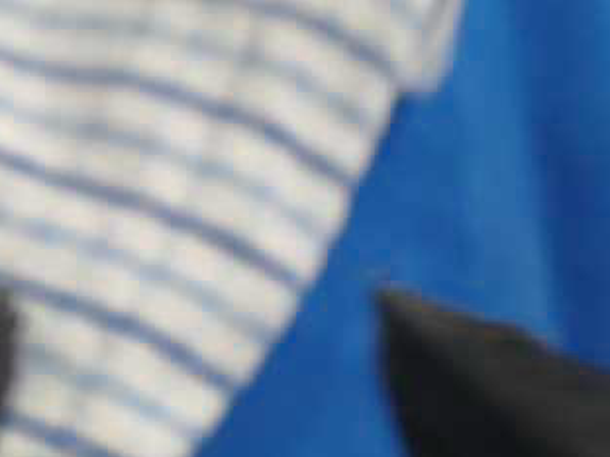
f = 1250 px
which is deeper point (203,355) or point (446,426)
Farther: point (203,355)

I'd like the distance from the camera to point (412,279). Answer in meters. A rough figure will do.
Estimated at 0.31 m.

Does point (301,338) lie beyond 0.2 m of the camera?
Yep.

Hey, which is nearer the camera, point (65,369) or point (493,452)?
Point (493,452), it seems.

the depth at point (375,246), in meters? A rough figure will do.
It's about 0.31 m away.

Tell me how far it is between point (301,338) and point (493,452). Answer in meters. A rough figure will do.
The distance is about 0.18 m.

Estimate the real-world distance between point (412,279) and point (203,355). Answer in meters. A rough figure will do.
About 0.06 m apart.

